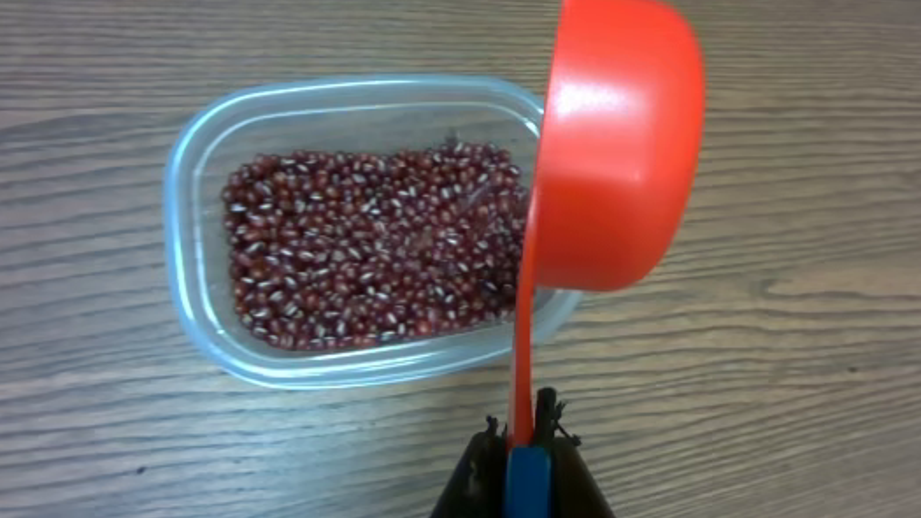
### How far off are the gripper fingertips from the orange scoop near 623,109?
Around 6.4 cm

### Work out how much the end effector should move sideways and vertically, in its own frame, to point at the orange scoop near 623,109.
Right: 1.5 cm, up: 5.2 cm

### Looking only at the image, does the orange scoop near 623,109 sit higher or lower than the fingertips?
Higher

